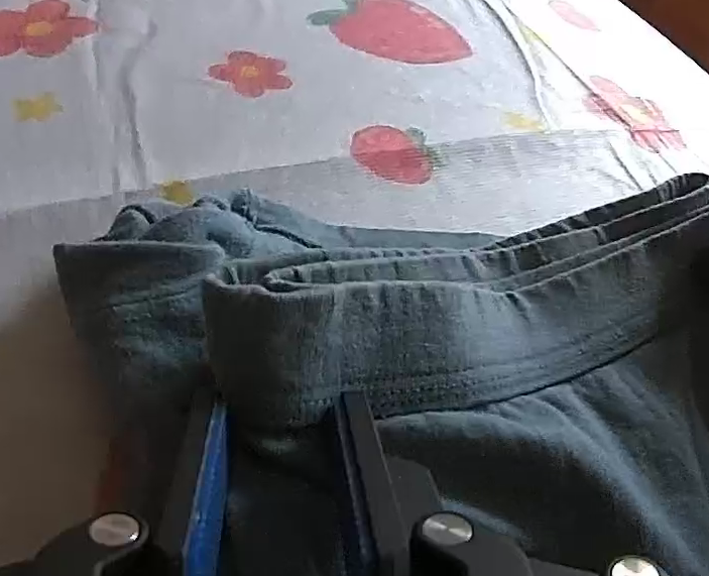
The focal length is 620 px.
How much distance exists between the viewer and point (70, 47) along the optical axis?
22.9 centimetres

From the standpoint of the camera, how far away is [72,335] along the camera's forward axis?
0.148 m

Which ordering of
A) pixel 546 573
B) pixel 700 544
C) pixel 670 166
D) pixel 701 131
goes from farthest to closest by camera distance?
pixel 701 131
pixel 670 166
pixel 700 544
pixel 546 573

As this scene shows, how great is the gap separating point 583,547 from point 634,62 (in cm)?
33.1

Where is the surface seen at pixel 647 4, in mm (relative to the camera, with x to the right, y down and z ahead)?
(736, -668, 1279)

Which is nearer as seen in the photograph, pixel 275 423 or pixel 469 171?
pixel 275 423

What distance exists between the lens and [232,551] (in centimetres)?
11.2

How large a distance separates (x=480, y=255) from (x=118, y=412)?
0.102 metres

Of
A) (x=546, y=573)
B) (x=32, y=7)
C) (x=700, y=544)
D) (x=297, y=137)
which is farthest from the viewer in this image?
(x=32, y=7)

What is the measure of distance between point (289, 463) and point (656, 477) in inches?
3.90

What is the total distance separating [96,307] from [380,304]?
0.064 metres

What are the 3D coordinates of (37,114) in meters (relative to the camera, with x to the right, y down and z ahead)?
(-0.114, -0.063, 0.198)

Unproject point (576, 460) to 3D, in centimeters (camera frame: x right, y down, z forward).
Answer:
(5.2, 4.0, 13.5)

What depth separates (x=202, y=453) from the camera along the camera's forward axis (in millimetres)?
95

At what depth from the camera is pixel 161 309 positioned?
13.1cm

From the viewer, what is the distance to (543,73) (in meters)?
0.305

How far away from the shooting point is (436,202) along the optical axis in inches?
8.42

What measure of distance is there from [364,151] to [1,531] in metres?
0.171

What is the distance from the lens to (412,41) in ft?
0.961

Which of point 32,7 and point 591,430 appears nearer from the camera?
point 591,430

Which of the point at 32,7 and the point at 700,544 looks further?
the point at 32,7

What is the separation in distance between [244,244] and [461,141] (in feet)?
0.410

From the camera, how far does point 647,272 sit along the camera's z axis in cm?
17.9
